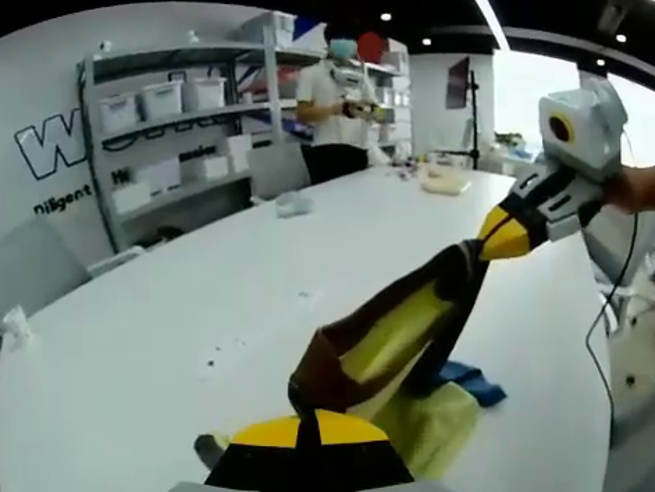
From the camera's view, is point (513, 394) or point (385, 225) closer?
point (513, 394)

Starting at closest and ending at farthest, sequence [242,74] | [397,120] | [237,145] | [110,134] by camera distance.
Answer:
[110,134], [237,145], [242,74], [397,120]

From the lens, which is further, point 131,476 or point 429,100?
point 429,100

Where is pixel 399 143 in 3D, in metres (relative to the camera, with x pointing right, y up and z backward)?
(1.164, 1.664, -4.488)

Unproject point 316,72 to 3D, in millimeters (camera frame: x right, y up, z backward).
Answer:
(-53, 1007, -1503)

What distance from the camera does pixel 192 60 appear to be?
79.26 inches

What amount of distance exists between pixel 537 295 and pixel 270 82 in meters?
2.410

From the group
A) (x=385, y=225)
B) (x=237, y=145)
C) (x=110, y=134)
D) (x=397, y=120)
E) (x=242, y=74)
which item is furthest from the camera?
(x=397, y=120)

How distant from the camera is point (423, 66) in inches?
184.46

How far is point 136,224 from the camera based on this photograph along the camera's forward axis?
81.41 inches

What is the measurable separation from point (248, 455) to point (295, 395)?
0.048 meters

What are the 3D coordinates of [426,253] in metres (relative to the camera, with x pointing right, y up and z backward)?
(0.243, -0.015, -0.703)

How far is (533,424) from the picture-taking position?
0.851 feet

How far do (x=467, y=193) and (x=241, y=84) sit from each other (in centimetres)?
252.5

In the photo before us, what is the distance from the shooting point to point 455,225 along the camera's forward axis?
86.4cm

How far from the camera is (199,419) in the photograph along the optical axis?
1.018 ft

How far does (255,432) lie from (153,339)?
486 mm

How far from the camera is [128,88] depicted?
1809mm

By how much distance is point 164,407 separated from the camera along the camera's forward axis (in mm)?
321

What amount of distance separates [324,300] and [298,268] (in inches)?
5.71

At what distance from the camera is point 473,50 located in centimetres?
418.4

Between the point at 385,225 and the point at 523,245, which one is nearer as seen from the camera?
the point at 523,245

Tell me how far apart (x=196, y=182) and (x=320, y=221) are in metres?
1.549
